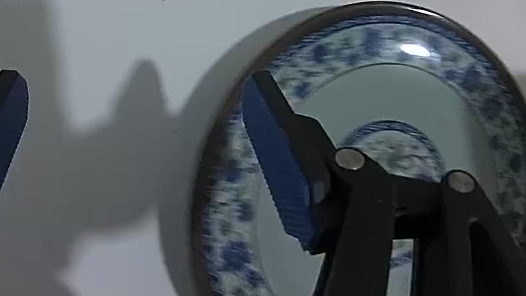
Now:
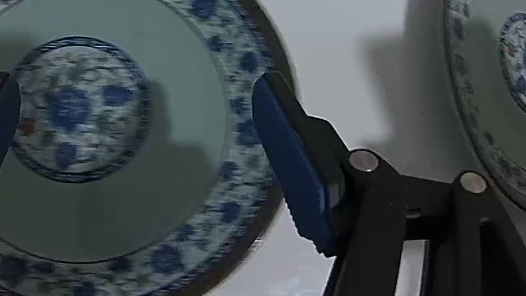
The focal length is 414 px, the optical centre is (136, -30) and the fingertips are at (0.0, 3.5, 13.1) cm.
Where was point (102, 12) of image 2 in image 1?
[414, 98]
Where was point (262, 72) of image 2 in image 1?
[523, 172]
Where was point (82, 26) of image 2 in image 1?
[398, 110]
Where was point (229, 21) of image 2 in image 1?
[507, 124]
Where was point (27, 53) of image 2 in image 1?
[350, 132]
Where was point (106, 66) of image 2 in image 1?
[418, 155]
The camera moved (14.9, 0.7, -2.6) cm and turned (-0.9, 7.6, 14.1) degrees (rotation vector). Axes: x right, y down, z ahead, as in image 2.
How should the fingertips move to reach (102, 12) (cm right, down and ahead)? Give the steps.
In image 1: (414, 98)
Lens distortion: too large to triangulate
Depth ≈ 21.4 cm
Right of the camera = (x - centre x) * depth / focal length = (102 - 136) * 21.4 / 414 = -1.8 cm
Down from the camera = (y - centre y) * depth / focal length = (12 - (-30)) * 21.4 / 414 = 2.2 cm
Offset = (right, down, depth) - fingertips = (-1.8, 2.2, 21.4) - (0.0, 3.5, 13.1) = (-1.8, -1.3, 8.3) cm
Between the fingers? no
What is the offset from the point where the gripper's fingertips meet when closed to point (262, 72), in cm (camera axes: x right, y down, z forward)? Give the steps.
In image 1: (523, 172)
Lens distortion: too large to triangulate
Depth ≈ 18.4 cm
Right of the camera ≈ 5.9 cm
Down from the camera ≈ 4.8 cm
Offset = (right, down, depth) - fingertips = (5.9, 4.8, 18.4) - (0.0, 3.5, 13.1) = (5.9, 1.3, 5.3) cm
Between the fingers? no
